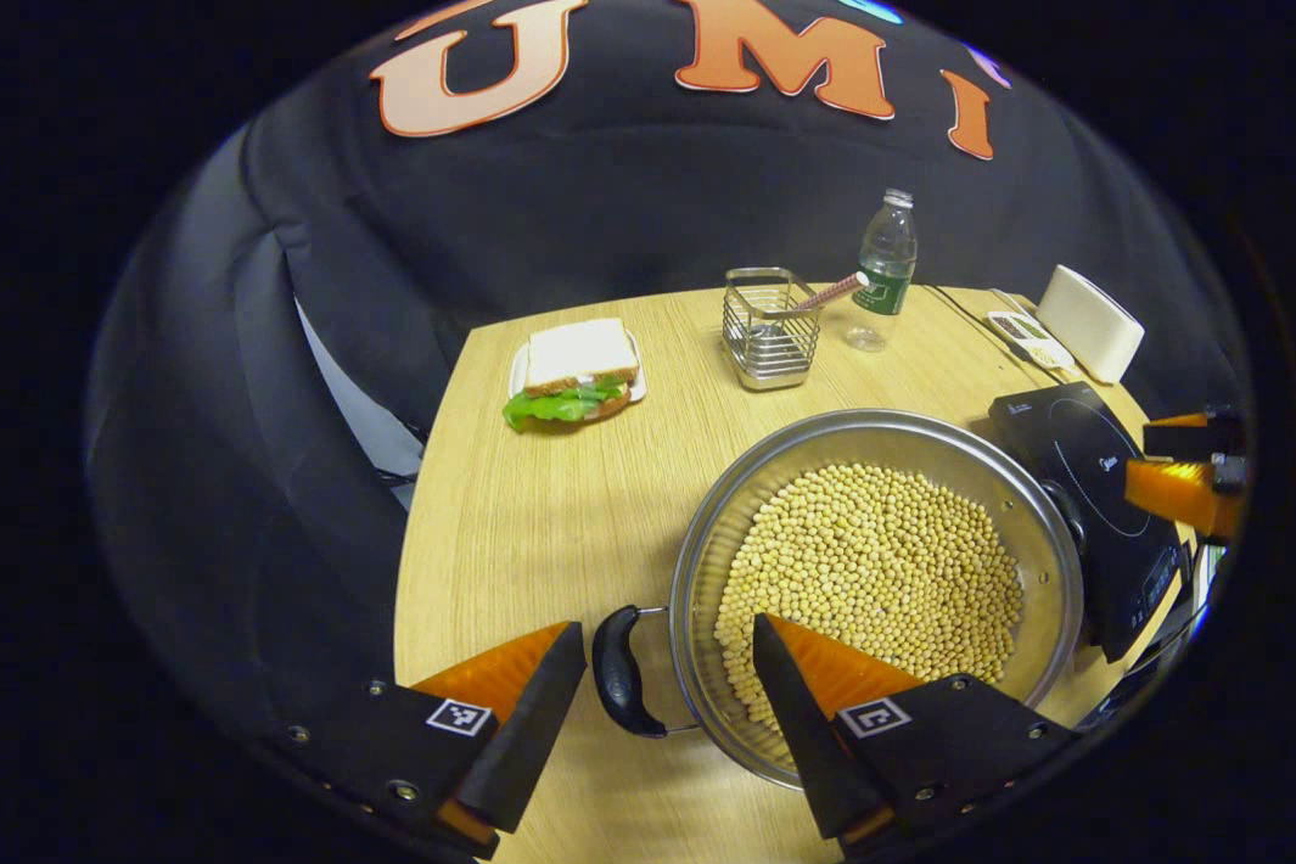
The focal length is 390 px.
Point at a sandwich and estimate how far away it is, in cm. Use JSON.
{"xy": [583, 366], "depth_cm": 33.6}
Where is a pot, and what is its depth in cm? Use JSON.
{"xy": [897, 439], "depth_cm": 23.5}
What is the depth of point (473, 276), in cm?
47.9
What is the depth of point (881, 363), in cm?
39.5
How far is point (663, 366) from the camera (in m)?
0.41
